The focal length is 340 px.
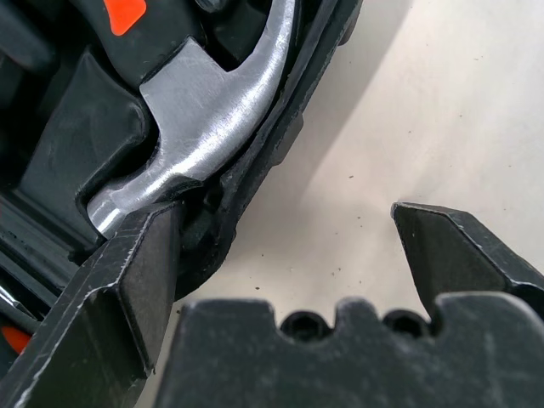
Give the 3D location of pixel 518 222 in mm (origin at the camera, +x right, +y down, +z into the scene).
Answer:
(79, 7, 106)

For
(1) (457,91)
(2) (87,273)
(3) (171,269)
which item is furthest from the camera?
(1) (457,91)

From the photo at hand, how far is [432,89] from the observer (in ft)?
0.362

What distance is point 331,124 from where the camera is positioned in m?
0.115

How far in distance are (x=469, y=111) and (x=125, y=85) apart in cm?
11.1

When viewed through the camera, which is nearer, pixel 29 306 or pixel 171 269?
pixel 171 269

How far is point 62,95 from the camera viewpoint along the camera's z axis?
114 mm

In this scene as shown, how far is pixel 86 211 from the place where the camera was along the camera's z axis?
0.367 ft

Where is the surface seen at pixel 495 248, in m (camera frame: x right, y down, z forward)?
(0.047, 0.010, 0.069)

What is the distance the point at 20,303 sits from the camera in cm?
11.4

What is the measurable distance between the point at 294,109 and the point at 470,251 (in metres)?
0.057

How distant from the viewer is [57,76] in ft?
0.392

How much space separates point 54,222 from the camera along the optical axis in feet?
0.382

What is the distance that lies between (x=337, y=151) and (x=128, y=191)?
70 millimetres

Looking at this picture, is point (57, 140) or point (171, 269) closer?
point (171, 269)

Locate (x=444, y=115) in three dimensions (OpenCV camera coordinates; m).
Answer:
(0.057, -0.028, 0.110)

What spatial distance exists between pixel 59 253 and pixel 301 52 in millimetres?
100

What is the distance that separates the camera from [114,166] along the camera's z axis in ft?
0.364

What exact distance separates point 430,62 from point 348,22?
0.113 ft

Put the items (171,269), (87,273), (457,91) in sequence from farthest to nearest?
(457,91)
(171,269)
(87,273)

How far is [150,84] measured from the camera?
10.2 cm

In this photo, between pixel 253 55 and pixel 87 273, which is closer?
pixel 87 273

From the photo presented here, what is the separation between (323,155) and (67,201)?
0.089 meters
